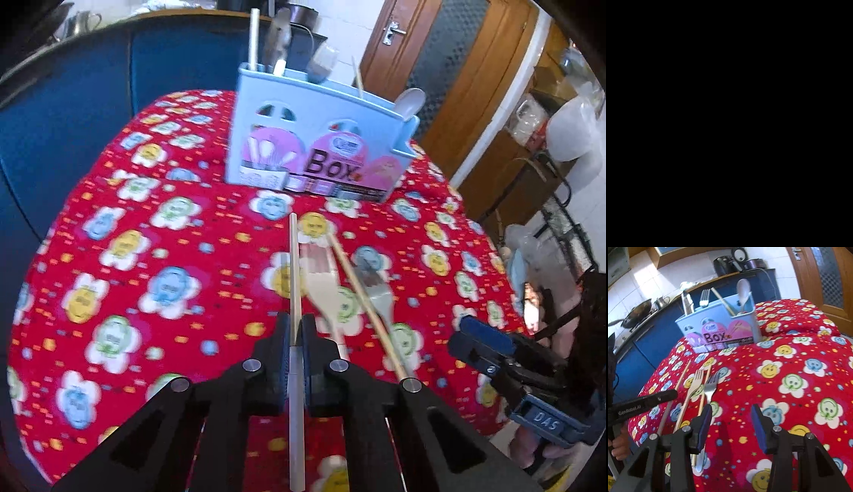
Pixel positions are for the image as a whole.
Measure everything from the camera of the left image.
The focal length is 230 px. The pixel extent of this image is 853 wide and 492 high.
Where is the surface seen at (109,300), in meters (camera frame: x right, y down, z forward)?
(-0.131, 0.029, 0.122)

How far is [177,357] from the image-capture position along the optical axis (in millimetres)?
118

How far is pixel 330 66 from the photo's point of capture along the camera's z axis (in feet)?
0.57

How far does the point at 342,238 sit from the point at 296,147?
9.0cm

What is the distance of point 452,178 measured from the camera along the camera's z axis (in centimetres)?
126.5

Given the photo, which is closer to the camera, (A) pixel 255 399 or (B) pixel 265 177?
(A) pixel 255 399

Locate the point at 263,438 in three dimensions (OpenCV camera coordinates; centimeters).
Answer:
(-1.9, 10.2, 10.4)

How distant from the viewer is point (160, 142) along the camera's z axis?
0.737 ft

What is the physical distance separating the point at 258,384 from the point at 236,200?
0.17 meters

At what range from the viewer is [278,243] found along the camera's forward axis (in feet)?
0.61

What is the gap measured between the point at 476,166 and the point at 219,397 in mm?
1604

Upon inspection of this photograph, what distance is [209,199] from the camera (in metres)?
0.19

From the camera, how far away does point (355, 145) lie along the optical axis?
7.41 inches

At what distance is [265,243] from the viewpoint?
0.18 m

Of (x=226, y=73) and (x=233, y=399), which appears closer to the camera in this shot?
(x=233, y=399)

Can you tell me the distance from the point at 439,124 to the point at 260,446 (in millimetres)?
1634

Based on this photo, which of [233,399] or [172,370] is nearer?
[233,399]
